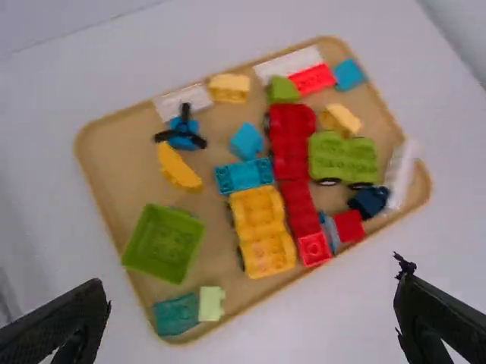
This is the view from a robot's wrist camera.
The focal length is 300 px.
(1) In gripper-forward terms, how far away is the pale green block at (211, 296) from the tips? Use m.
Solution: Approx. 0.142 meters.
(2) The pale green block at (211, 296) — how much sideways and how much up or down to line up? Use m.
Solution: Left 0.038 meters / down 0.153 meters.
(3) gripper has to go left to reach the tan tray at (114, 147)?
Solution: Yes.
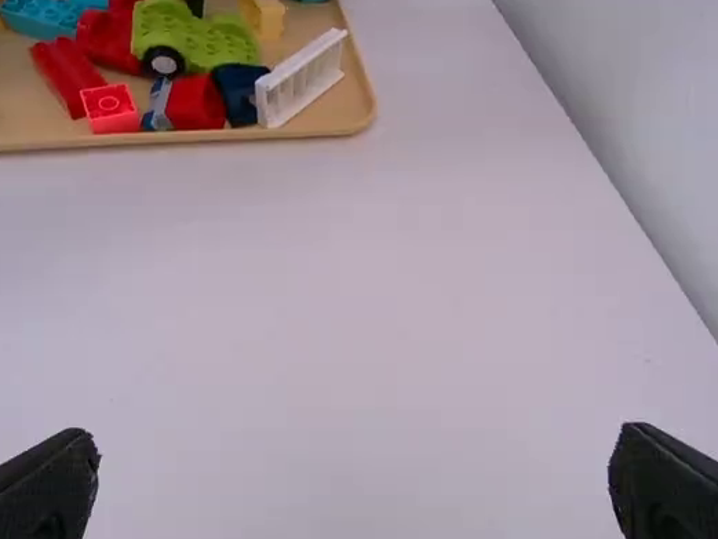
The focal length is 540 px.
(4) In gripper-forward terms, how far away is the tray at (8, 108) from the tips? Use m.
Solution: Approx. 0.321 meters.
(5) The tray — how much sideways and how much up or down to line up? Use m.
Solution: Left 0.250 meters / up 0.002 meters.
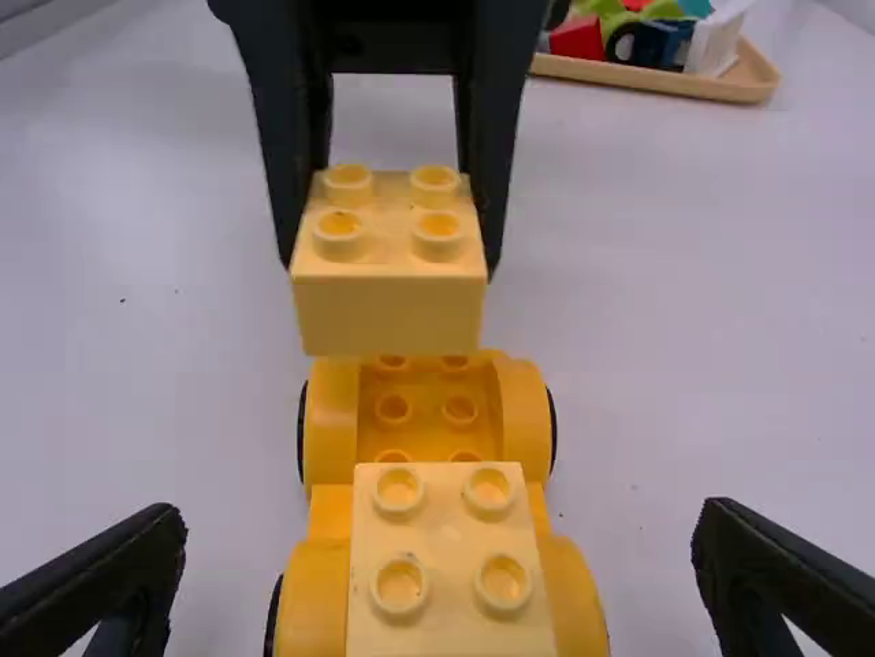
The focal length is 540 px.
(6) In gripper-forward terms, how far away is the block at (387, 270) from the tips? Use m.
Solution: Approx. 0.013 meters.
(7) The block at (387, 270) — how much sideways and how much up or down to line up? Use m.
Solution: Left 0.009 meters / up 0.044 meters.
